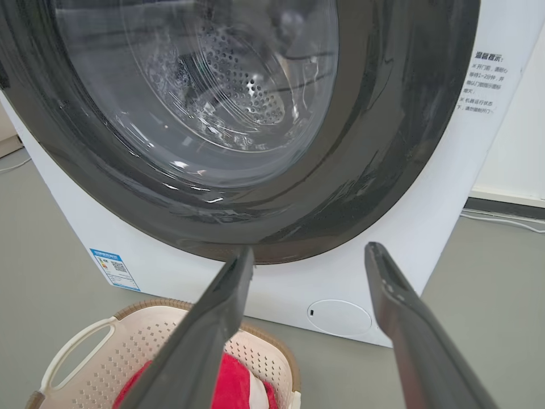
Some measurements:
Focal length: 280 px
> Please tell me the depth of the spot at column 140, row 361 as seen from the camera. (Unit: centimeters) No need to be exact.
It's roughly 48 centimeters from the lens.
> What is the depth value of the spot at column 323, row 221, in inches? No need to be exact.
Maybe 13 inches.
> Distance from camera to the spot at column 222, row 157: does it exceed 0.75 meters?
no
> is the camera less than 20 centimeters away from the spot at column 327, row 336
no
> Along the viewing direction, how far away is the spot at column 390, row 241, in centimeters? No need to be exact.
I'd say 39 centimeters.
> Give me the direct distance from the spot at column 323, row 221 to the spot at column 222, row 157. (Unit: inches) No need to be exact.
Close to 6 inches.
